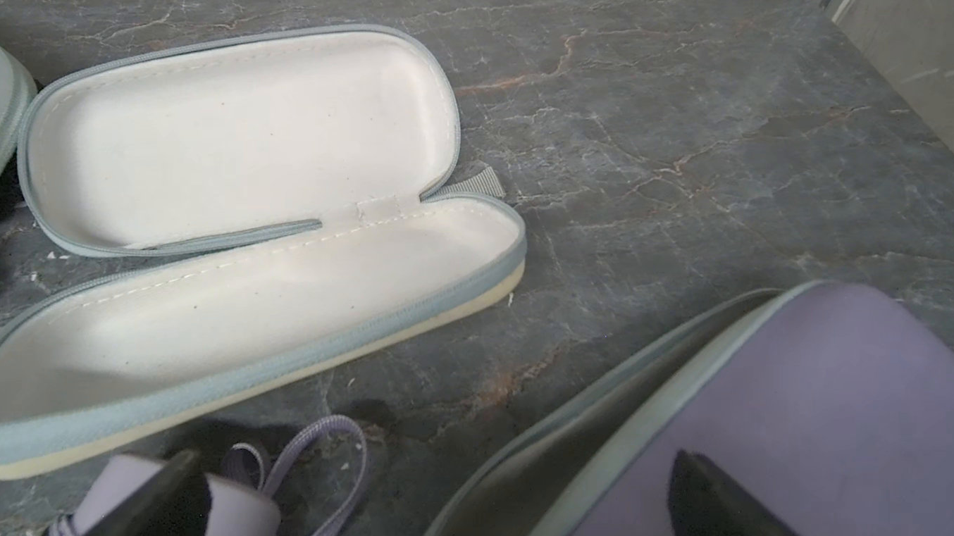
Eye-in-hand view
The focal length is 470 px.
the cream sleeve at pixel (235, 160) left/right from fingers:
8.9cm to the left.
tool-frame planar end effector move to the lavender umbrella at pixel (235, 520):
5.5cm to the left, 3.5cm down.
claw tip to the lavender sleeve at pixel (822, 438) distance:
9.8cm.
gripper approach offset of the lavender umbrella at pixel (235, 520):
1.2cm.
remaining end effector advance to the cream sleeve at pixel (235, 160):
11.9cm.
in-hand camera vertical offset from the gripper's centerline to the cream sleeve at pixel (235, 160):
1.6cm up.
